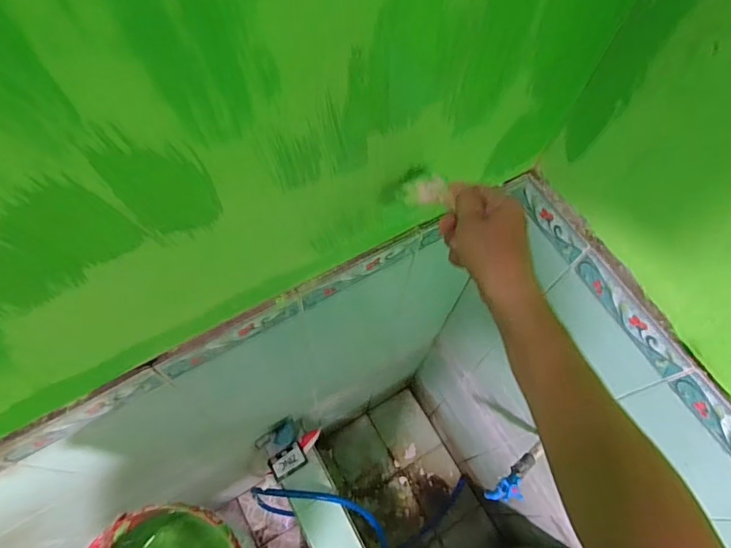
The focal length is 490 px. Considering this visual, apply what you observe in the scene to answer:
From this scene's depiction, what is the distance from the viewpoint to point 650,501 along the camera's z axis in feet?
1.159

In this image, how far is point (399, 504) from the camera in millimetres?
1907

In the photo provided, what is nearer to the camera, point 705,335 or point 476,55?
point 476,55

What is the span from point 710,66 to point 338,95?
0.379 metres

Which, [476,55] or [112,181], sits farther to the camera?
[476,55]

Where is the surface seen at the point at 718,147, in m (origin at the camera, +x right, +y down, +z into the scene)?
(0.370, -0.133, 0.514)

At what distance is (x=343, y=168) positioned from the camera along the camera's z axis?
479mm

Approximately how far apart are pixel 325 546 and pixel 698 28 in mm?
1295

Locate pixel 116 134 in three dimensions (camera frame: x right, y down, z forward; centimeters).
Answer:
(-16.1, -9.1, 30.8)

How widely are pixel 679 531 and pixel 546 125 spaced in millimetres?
493

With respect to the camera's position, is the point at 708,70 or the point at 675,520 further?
the point at 708,70

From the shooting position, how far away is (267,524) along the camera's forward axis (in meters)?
2.037

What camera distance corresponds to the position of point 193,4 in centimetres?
26.6

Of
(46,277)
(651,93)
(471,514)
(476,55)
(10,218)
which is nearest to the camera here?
(10,218)

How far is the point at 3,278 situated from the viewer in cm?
35.6

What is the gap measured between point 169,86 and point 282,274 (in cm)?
33.3

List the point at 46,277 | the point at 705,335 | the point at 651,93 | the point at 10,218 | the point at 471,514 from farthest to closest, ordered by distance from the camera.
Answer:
1. the point at 471,514
2. the point at 705,335
3. the point at 651,93
4. the point at 46,277
5. the point at 10,218

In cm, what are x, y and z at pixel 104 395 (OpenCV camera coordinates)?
(-32.2, 14.9, 60.0)

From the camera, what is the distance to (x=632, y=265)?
680 millimetres

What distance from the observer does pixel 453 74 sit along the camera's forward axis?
0.448m

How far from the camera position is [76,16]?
24.1 cm

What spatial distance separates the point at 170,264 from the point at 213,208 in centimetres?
12.5

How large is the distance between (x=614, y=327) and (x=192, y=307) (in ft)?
1.975
